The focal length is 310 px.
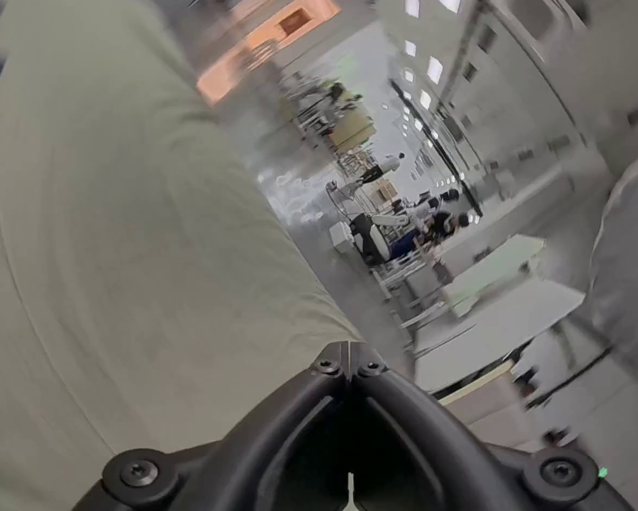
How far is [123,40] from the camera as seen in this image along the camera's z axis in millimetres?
443

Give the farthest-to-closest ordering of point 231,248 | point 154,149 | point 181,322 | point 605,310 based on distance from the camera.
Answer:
point 605,310 > point 231,248 > point 154,149 > point 181,322

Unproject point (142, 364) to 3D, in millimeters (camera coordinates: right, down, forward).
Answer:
(-215, 136, 325)

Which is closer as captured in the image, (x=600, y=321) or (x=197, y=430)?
(x=197, y=430)

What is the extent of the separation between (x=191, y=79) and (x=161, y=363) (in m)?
0.717

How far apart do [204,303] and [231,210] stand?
27.7 cm

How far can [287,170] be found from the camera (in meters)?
3.285

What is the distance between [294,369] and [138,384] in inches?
16.06

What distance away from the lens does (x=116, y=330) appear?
30.9cm

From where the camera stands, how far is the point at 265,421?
2.82 inches

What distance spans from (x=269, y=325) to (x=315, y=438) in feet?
1.943

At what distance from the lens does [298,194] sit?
10.852ft

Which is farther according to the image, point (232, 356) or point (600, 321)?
point (600, 321)

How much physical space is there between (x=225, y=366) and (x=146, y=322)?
15.8 cm

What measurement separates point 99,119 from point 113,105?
56 mm

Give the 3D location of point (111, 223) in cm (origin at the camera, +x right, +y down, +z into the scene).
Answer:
(-27.9, -3.3, 35.2)

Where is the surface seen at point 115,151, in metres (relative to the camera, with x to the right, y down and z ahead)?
(-0.316, -0.145, 0.389)

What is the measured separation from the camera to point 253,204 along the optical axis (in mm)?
826

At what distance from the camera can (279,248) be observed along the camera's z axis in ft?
2.890

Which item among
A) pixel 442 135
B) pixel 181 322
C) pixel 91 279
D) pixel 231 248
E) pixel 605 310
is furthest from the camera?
pixel 442 135

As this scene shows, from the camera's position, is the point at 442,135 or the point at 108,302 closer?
the point at 108,302

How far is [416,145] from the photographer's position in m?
5.982

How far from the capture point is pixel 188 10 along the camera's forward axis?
2001 mm
